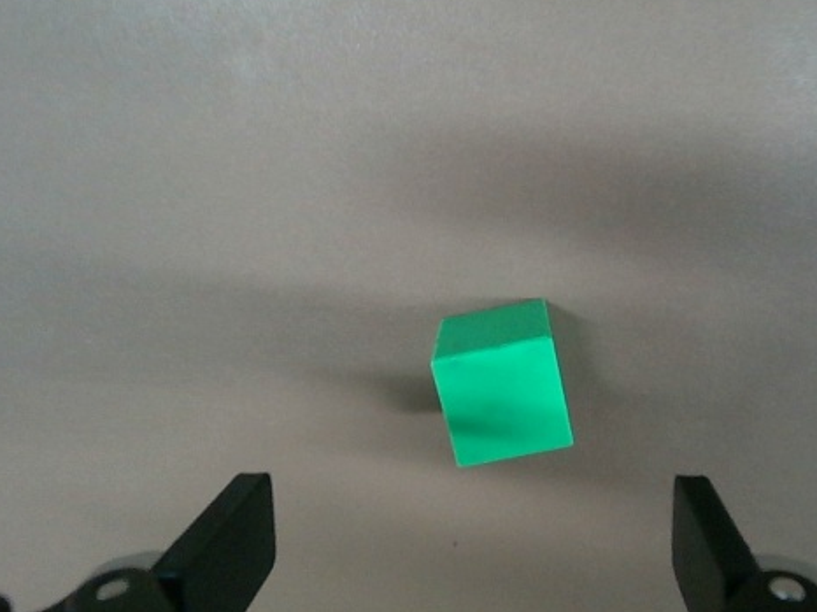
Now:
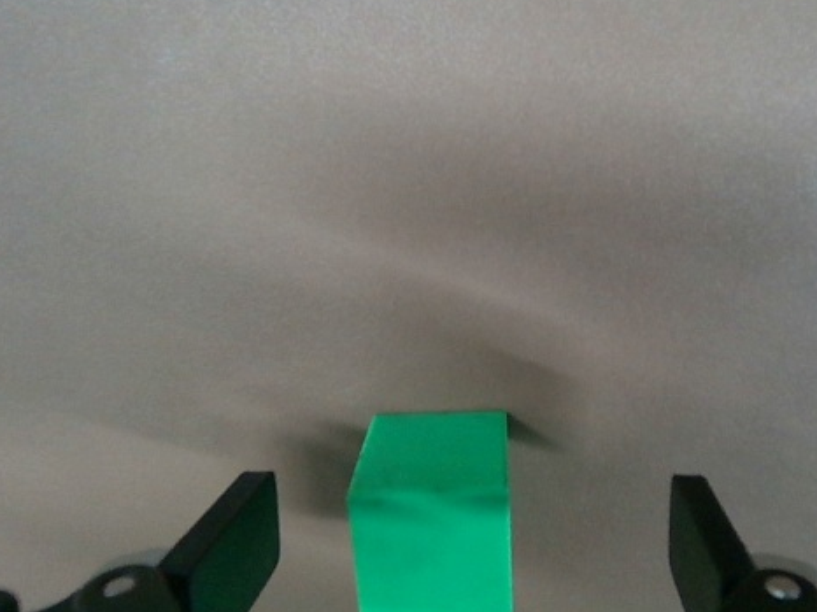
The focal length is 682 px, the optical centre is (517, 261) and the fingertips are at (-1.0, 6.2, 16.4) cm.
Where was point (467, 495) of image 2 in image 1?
[522, 349]
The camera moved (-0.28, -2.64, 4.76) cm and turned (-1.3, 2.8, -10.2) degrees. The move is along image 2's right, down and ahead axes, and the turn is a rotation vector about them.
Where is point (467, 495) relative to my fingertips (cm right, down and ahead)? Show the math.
Same point in image 1: (522, 349)
Lens distortion: small
Without the rotation = (522, 349) rotated by (1.3, -2.8, 10.2) degrees = (475, 330)
Shift in y = 330 - 495 = -165 px
Pixels from centre = 330 - 261 = 69 px
Depth = (focal length · move down - pixels from centre · move ahead) / shift = (682 · (-2.64) - 69 · 4.76) / (-165) = (-1800.48 - 328.44) / (-165) = -2128.92 / (-165) = 12.9 cm
Right of the camera = (x - centre x) · depth / focal length = (467 - 517) · 12.9 / 682 = -0.9 cm
Down from the camera = (y - centre y) · depth / focal length = (495 - 261) · 12.9 / 682 = 4.4 cm
From the fingertips = (right, down, depth) - fingertips = (-0.9, 4.4, 12.9) - (-1.0, 6.2, 16.4) = (0.1, -1.8, -3.5) cm
Would the fingertips close on that exact spot? no
